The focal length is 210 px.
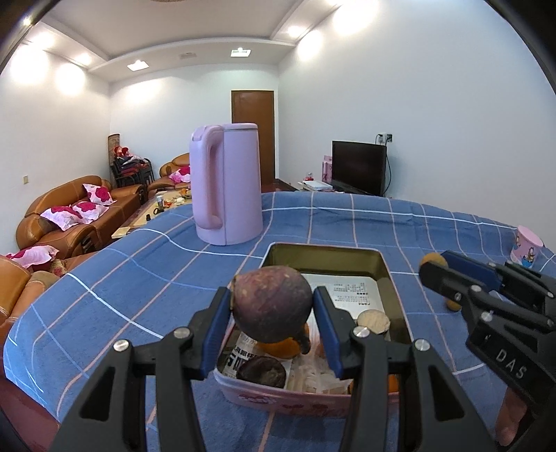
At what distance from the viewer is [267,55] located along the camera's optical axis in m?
2.949

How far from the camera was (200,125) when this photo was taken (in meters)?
3.526

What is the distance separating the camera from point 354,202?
43.3 cm

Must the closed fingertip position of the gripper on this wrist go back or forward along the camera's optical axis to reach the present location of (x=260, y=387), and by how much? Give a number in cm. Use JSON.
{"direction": "back", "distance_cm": 2.5}

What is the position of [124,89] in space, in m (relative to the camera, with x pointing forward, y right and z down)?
(2.695, -2.950, -2.964)

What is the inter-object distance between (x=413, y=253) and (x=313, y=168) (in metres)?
2.773

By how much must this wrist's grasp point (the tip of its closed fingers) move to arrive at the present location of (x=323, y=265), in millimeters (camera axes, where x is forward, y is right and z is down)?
(155, 71, 3)

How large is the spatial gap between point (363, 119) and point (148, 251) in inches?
82.28

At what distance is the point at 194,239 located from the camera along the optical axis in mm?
393

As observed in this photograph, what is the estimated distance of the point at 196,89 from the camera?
321.3 cm

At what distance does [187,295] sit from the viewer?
25.0 centimetres

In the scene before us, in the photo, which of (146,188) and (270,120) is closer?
(146,188)

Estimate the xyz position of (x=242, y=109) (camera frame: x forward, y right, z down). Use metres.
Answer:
(3.641, -0.588, -2.545)

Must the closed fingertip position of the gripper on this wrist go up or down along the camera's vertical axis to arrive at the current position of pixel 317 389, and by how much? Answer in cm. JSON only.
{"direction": "down", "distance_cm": 9.0}

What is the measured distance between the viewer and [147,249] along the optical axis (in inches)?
12.36

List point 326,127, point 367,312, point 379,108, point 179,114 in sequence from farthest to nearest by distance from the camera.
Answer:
point 179,114
point 326,127
point 379,108
point 367,312

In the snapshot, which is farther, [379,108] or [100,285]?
[379,108]

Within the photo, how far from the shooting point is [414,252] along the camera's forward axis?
0.333 metres

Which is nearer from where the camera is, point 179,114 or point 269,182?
point 179,114

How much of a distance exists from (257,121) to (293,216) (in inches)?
161.27

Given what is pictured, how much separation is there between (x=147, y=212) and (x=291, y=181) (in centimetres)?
264.9

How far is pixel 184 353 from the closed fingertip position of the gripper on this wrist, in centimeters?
7.2

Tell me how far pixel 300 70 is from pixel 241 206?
11.328 feet

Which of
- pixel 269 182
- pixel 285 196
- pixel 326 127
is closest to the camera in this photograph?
pixel 285 196

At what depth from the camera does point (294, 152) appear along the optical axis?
3.457 metres

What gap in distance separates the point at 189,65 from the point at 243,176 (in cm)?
448.2

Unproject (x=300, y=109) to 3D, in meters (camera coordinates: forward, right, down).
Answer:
(2.919, 0.445, -2.031)
